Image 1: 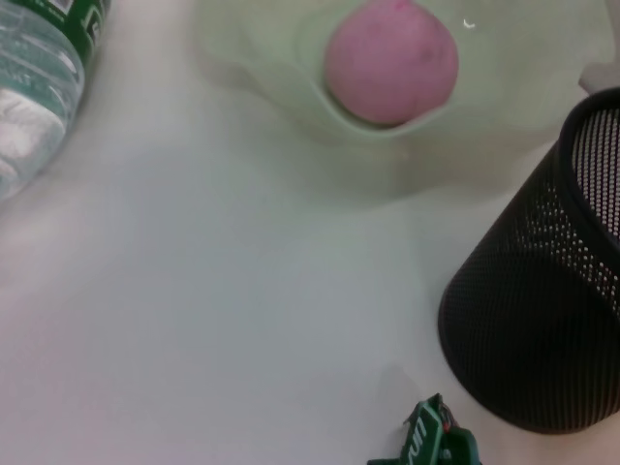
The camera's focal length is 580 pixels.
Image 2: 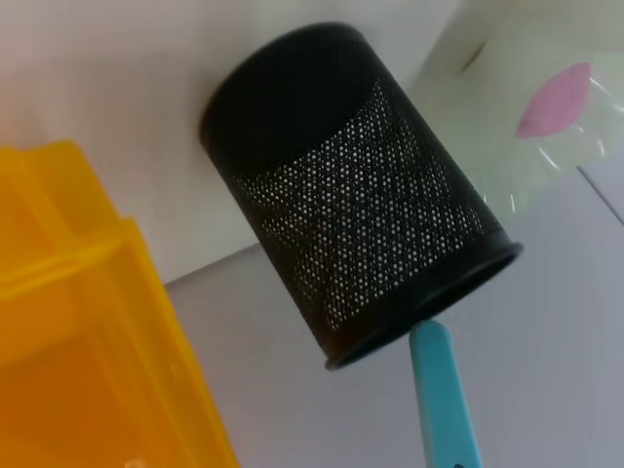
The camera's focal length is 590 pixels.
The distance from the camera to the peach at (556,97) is 28.8 centimetres.
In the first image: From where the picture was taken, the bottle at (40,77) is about 22.5 centimetres away.
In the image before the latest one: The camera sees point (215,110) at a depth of 29.1 centimetres.
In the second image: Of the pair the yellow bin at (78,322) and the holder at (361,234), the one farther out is the yellow bin.
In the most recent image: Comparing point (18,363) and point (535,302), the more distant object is point (535,302).
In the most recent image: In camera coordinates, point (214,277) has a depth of 36.2 centimetres.
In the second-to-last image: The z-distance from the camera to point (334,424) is 21.3 centimetres.
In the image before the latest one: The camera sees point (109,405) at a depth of 20.5 centimetres.
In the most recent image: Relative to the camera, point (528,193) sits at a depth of 42.3 centimetres.
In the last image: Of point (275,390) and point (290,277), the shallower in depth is point (290,277).
